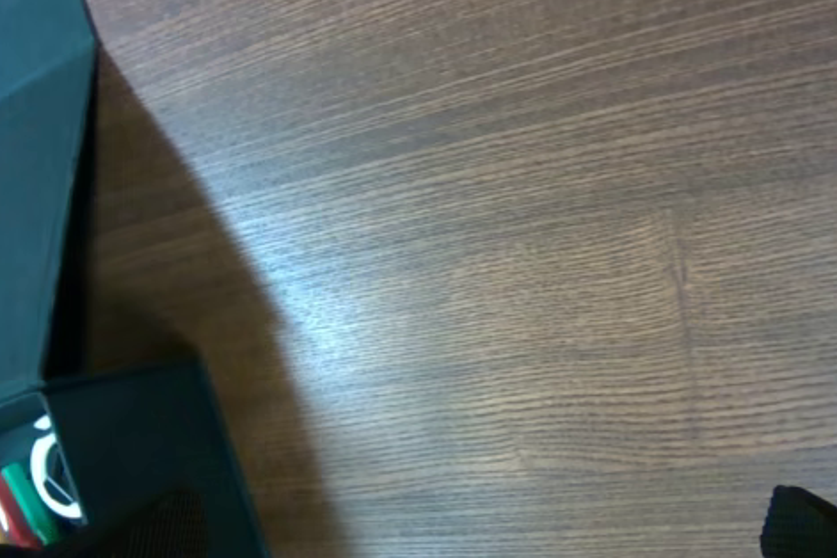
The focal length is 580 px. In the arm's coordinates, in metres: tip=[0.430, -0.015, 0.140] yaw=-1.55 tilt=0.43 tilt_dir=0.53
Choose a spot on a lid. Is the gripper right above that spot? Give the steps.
Lid: pixel (7, 36)
Going straight down, the gripper lands at: (568, 363)
Gap right in the image ≈ -0.294 m
Gap up in the image ≈ 0.160 m
Image right, in the arm's axes = (cos(yaw), sin(yaw)) = (cos(-1.55), sin(-1.55)) = (0.021, -1.000)
Image up, in the arm's axes = (-sin(yaw), cos(yaw)) = (1.000, 0.021)
Move = gap right × image right + gap up × image up = -0.294 × (0.021, -1.000) + 0.160 × (1.000, 0.021) = (0.154, 0.297) m
Target = tip + move = (0.430, -0.015) + (0.154, 0.297) = (0.584, 0.282) m
Length of the move = √(0.154² + 0.297²) = 0.335 m
Lined up (within 0.02 m)? 0.335 ≥ 0.02, so no
